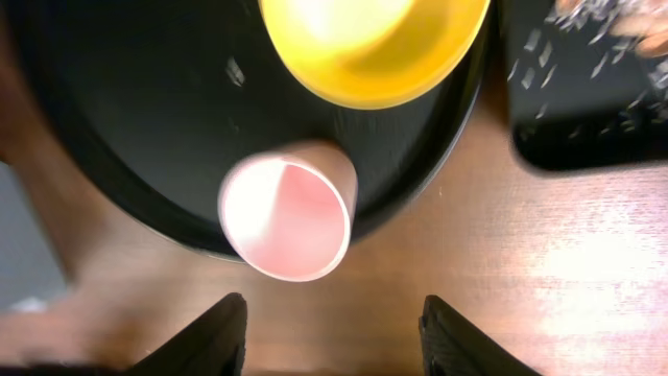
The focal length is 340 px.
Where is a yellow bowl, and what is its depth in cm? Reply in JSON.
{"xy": [370, 51], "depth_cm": 22.5}
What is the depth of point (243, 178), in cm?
19.5
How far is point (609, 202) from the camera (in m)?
0.234
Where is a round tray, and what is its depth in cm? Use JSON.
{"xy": [170, 94], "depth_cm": 28.2}
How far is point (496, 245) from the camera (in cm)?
26.4
